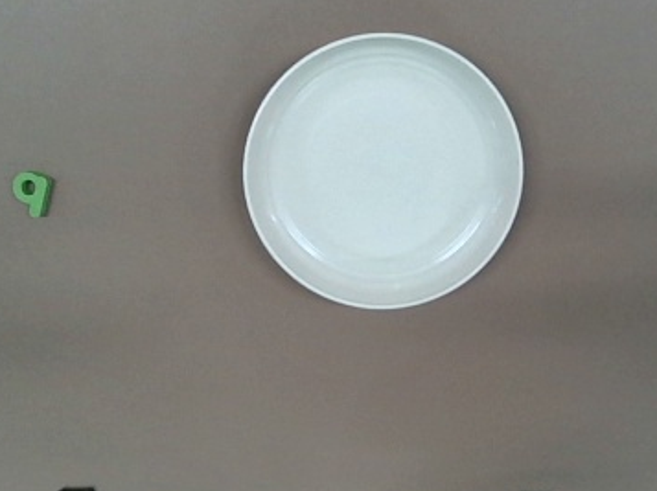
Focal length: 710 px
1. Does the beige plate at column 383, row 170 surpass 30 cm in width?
No.
